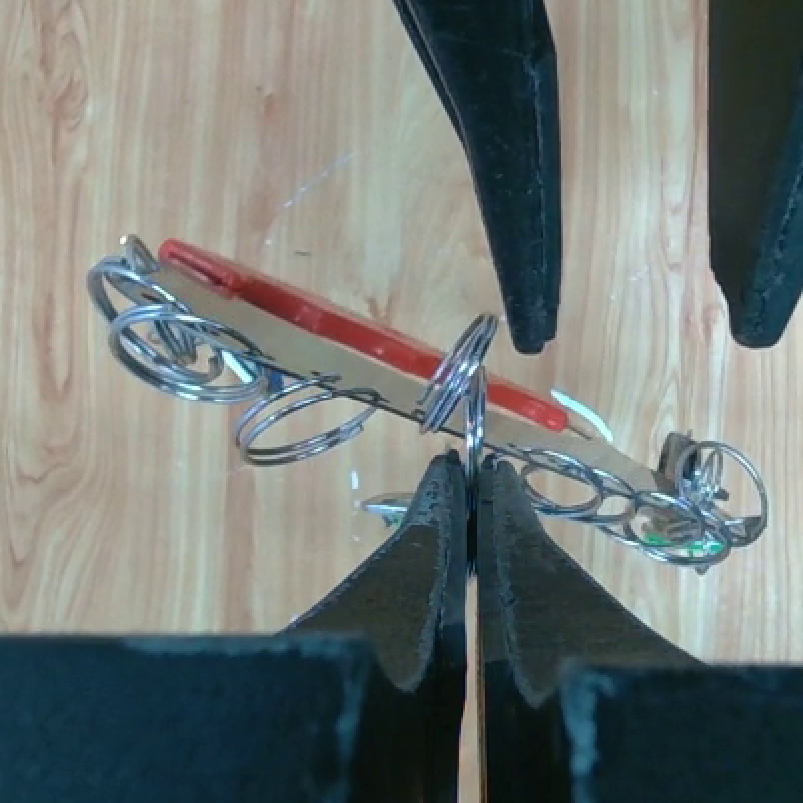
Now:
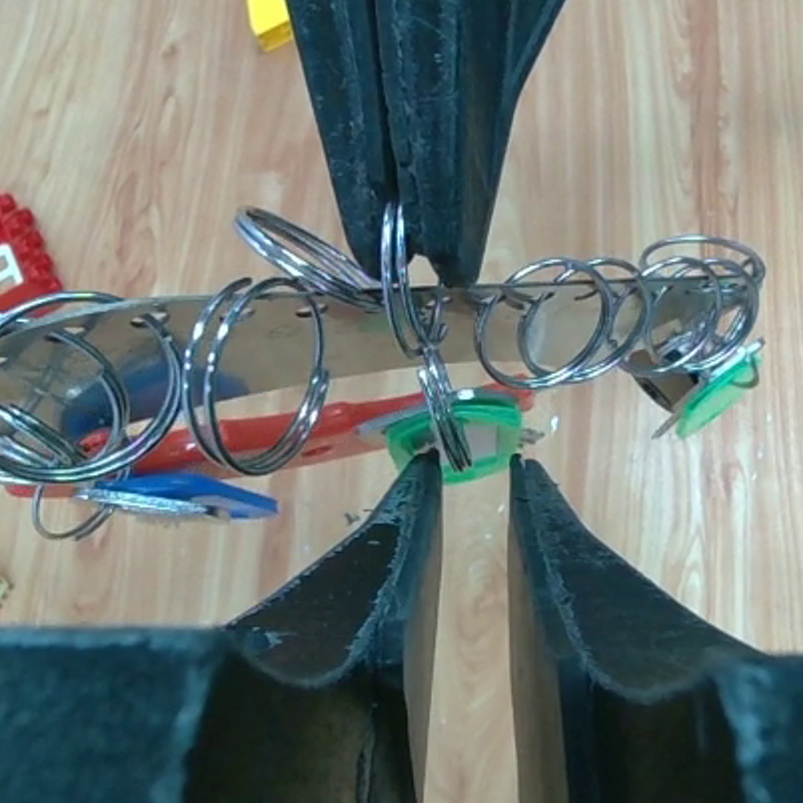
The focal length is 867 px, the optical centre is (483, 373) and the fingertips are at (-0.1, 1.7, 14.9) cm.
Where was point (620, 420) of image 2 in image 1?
[598, 255]
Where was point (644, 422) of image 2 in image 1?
[623, 259]
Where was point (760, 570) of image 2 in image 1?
[734, 413]
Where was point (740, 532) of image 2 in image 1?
[717, 376]
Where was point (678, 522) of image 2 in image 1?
[654, 364]
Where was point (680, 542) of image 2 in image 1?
[655, 385]
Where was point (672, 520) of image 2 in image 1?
[648, 362]
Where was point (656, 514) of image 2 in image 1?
[632, 356]
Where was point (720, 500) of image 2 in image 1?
[698, 343]
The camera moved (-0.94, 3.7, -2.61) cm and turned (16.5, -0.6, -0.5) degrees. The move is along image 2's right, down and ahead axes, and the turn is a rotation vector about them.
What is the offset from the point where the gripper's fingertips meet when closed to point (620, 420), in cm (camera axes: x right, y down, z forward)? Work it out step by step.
Match in image 1: (598, 255)
Lens distortion: small
Corrected for the turn = (598, 255) rotated by (-16.5, 0.6, 0.5) degrees = (608, 508)
Disparity in y = 508 - 420 = 88 px
Pixels from centre = 508 - 373 = 135 px
Depth = (focal length * move down - pixels from centre * move ahead) / disparity = (867 * 3.7 - 135 * (-2.61)) / 88 = (3207.9 - (-352.35)) / 88 = 3560.25 / 88 = 40.5 cm
Right of the camera = (x - centre x) * depth / focal length = (620 - 483) * 40.5 / 867 = 6.4 cm
Down from the camera = (y - centre y) * depth / focal length = (420 - 373) * 40.5 / 867 = 2.2 cm
Offset = (right, down, depth) - fingertips = (6.4, 2.2, 40.5) - (-0.1, 1.7, 14.9) = (6.5, 0.5, 25.6) cm
Would closing now pinch that exact spot? no
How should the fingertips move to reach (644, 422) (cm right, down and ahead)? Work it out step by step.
Match in image 1: (623, 259)
Lens distortion: small
Corrected for the turn = (623, 259) rotated by (-16.5, 0.6, 0.5) degrees = (633, 512)
Disparity in y = 512 - 422 = 90 px
Pixels from centre = 512 - 373 = 139 px
Depth = (focal length * move down - pixels from centre * move ahead) / disparity = (867 * 3.7 - 139 * (-2.61)) / 90 = (3207.9 - (-362.79)) / 90 = 3570.69 / 90 = 39.7 cm
Right of the camera = (x - centre x) * depth / focal length = (644 - 483) * 39.7 / 867 = 7.4 cm
Down from the camera = (y - centre y) * depth / focal length = (422 - 373) * 39.7 / 867 = 2.2 cm
Offset = (right, down, depth) - fingertips = (7.4, 2.2, 39.7) - (-0.1, 1.7, 14.9) = (7.5, 0.5, 24.8) cm
Would closing now pinch that exact spot? no
